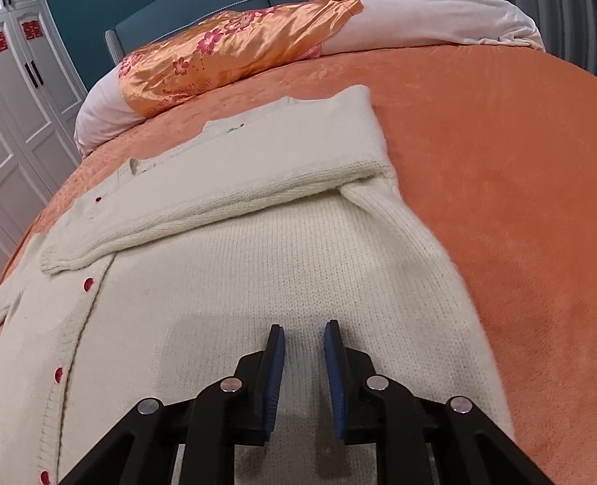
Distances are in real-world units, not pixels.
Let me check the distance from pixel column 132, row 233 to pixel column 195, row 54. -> 68.8 centimetres
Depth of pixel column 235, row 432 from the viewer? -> 6.0 centimetres
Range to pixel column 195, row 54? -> 61.2 centimetres
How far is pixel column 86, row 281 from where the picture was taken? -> 19.4 centimetres
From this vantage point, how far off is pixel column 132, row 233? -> 19.8 centimetres
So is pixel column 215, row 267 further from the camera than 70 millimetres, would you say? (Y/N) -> Y
